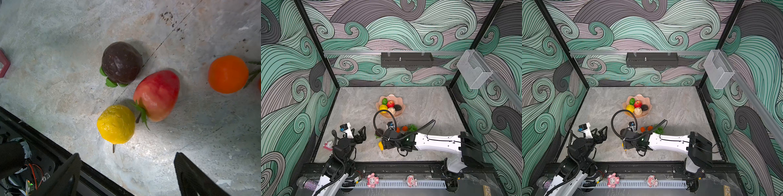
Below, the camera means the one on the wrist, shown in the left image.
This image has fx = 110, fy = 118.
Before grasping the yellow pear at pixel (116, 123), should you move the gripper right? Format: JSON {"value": false}
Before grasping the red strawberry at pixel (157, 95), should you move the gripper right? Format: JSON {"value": true}
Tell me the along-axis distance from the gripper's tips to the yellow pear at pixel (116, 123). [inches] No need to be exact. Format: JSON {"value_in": 2}
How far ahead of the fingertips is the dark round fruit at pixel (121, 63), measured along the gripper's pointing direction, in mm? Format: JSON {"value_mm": 85}
